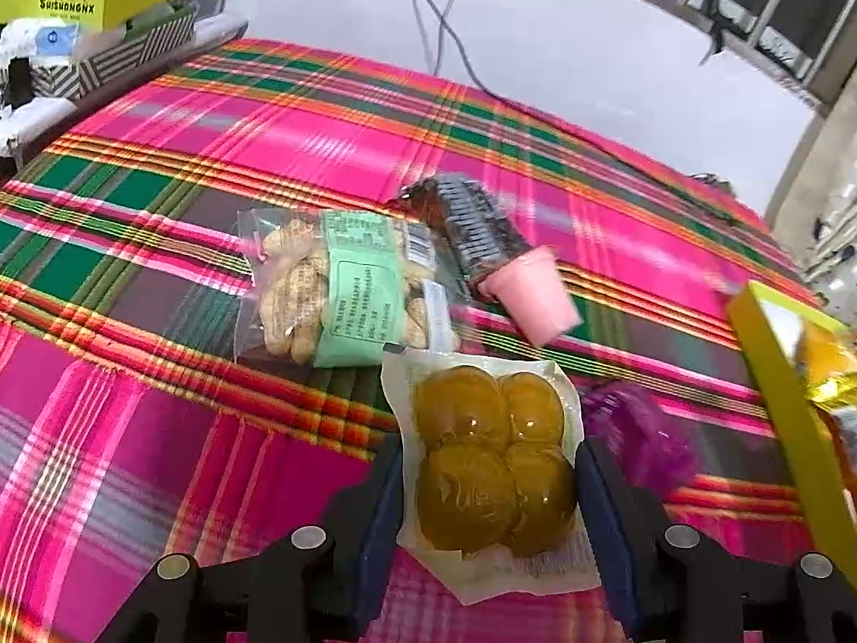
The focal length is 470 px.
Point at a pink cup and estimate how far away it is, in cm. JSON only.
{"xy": [538, 291], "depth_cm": 22.9}
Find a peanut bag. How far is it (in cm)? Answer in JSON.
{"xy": [341, 291], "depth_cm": 17.9}
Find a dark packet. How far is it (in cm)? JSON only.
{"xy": [469, 222], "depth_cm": 25.4}
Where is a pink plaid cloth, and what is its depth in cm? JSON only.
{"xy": [112, 428], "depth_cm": 13.1}
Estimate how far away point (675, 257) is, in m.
0.378
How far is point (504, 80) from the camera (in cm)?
65.9
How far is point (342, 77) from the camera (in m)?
0.421
